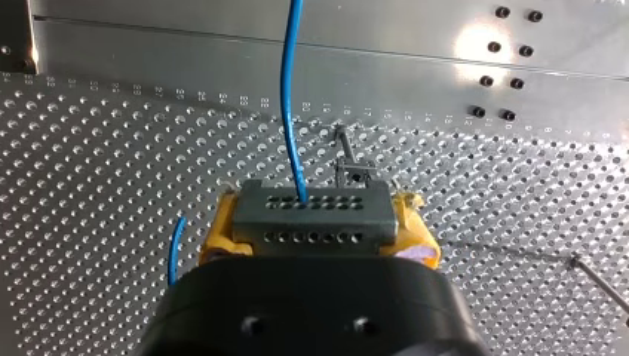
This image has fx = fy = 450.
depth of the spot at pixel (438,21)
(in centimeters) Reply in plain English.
Along the camera's viewing axis, the spot at pixel (438,21) is 42.2 centimeters out.
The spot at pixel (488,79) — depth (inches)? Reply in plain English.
The distance between the lens and the spot at pixel (488,79) is 17.4 inches.
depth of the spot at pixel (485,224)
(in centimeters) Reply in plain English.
The distance from the camera to the spot at pixel (485,224) is 50.0 centimeters.
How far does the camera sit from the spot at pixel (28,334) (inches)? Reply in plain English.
The distance from the camera to the spot at pixel (28,334) is 21.7 inches.
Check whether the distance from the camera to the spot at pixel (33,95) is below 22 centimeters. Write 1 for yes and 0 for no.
0
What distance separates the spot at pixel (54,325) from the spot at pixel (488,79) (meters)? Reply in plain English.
The distance of the spot at pixel (54,325) from the spot at pixel (488,79) is about 0.572 meters.
